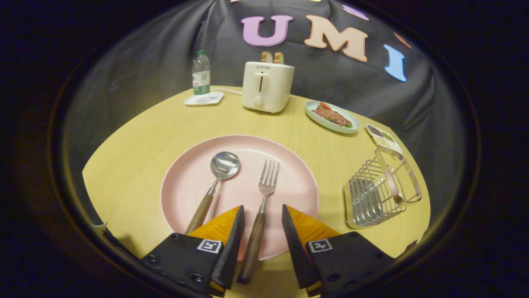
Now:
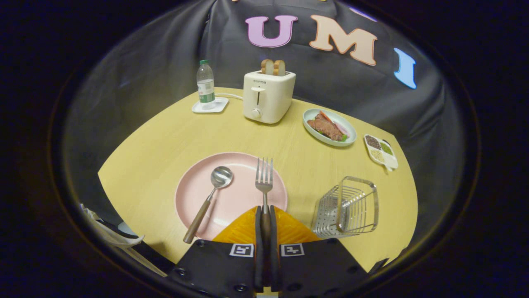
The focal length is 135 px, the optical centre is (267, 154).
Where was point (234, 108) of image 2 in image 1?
[231, 101]
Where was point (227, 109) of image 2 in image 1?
[223, 102]
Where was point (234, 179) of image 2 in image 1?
[241, 167]
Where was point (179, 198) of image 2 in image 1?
[168, 192]
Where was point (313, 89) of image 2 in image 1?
[308, 85]
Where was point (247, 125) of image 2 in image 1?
[247, 115]
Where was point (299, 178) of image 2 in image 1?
[317, 164]
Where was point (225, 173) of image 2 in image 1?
[230, 158]
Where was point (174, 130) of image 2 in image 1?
[165, 122]
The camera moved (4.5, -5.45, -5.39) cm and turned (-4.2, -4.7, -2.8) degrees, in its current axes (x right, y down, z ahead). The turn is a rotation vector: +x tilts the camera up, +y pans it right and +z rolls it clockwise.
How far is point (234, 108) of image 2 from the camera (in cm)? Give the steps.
Match in image 1: (231, 101)
Lens distortion: too large to triangulate
Estimated depth ≈ 50.1 cm
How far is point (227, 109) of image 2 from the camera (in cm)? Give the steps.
Match in image 1: (223, 102)
Lens distortion: too large to triangulate
Estimated depth ≈ 49.3 cm
